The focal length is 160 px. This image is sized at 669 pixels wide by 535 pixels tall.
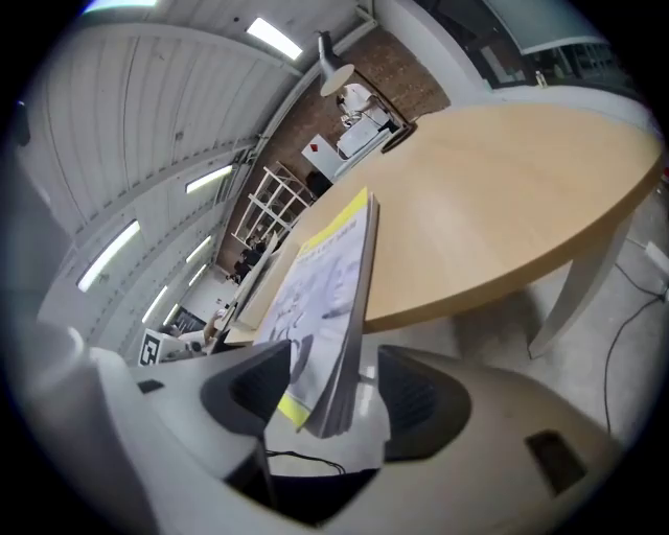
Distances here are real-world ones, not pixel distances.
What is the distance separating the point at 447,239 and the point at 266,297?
1.100 feet

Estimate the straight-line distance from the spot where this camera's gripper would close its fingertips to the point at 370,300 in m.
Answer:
0.05

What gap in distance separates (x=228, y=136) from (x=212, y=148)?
0.41m

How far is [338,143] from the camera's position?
173.4cm

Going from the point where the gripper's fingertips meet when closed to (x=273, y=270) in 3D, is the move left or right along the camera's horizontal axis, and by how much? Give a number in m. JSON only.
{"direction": "left", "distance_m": 0.137}

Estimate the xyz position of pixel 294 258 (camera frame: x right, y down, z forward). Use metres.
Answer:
(-0.104, -0.019, 0.410)

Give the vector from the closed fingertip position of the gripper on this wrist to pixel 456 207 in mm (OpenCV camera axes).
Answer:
(116, -105, 7)

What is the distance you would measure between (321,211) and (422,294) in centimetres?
57.4

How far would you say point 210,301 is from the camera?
521.4cm

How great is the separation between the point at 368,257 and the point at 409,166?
0.22 metres

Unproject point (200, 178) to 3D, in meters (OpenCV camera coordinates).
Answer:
(-2.322, -1.532, 2.040)

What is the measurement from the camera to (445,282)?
0.09 metres

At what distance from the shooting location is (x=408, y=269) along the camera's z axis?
0.391 ft

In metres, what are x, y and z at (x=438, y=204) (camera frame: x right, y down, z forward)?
(0.105, -0.061, 0.134)

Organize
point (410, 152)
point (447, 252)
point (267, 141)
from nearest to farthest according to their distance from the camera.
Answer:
point (447, 252) → point (410, 152) → point (267, 141)

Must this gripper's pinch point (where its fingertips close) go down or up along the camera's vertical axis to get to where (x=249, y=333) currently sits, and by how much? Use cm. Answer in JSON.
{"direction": "down", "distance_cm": 10.2}

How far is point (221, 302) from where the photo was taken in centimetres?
160.3

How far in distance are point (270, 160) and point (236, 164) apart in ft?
2.87

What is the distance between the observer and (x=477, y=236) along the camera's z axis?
8.5cm

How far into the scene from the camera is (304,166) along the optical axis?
140.59 inches

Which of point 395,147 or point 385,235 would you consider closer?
point 385,235

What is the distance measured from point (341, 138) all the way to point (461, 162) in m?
2.03

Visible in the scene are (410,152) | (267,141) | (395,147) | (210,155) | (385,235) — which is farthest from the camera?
(267,141)

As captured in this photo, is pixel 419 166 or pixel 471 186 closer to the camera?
pixel 471 186

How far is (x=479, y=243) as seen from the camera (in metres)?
0.08

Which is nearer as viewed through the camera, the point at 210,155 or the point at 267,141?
the point at 210,155

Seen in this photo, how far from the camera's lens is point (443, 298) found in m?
0.08
